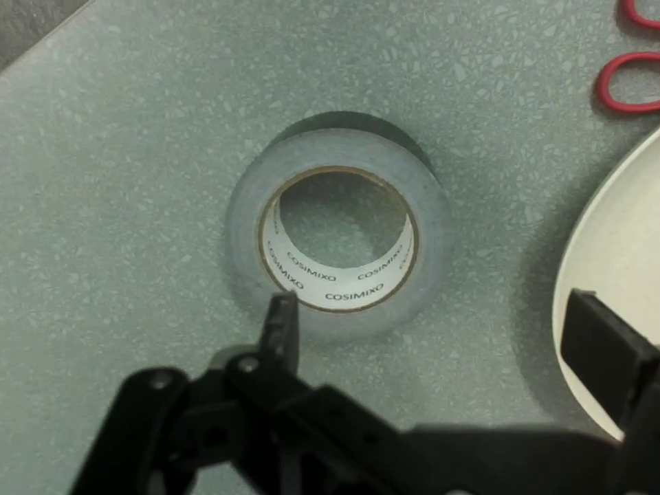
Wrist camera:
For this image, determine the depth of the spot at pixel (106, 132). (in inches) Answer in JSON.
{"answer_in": 11.7}
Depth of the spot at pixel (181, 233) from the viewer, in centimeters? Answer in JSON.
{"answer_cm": 31.8}
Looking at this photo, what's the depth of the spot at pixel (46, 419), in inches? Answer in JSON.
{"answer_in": 15.4}
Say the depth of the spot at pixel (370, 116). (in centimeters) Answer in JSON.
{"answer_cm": 27.8}
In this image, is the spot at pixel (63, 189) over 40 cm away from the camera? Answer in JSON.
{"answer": false}
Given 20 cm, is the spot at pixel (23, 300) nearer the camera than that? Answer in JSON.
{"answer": false}
